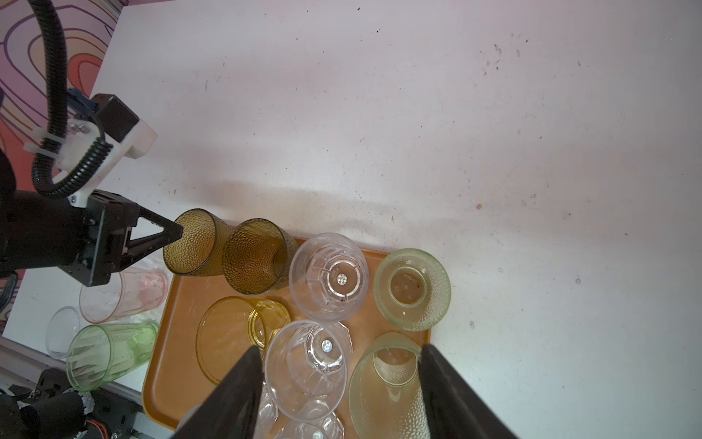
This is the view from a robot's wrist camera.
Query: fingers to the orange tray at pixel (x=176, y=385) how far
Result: 392 millimetres
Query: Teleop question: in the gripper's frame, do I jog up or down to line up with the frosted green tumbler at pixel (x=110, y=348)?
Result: down
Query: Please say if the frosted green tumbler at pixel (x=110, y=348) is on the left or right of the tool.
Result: left
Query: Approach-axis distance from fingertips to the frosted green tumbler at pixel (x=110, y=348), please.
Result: 150 millimetres
